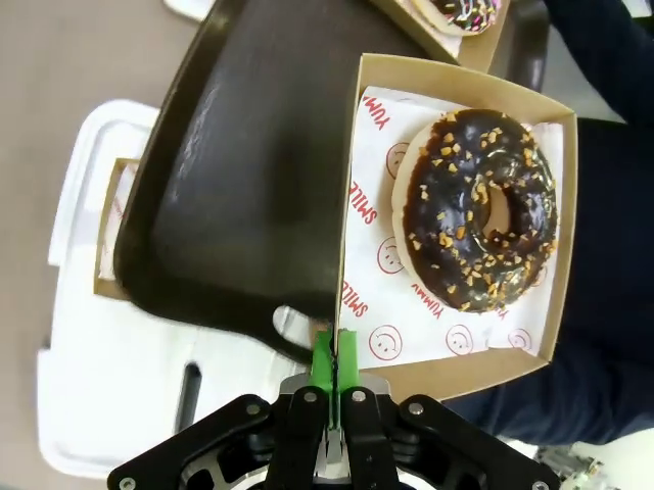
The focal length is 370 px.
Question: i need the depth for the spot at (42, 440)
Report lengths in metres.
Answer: 0.312 m.

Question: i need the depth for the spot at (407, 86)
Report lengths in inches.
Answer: 5.6 in.

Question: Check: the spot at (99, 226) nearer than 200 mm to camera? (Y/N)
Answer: N.

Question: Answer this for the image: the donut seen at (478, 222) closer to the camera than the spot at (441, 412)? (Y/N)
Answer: N.

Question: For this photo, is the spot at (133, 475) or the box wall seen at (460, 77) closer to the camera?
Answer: The spot at (133, 475).

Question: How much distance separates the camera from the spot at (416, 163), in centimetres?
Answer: 13.3 cm.

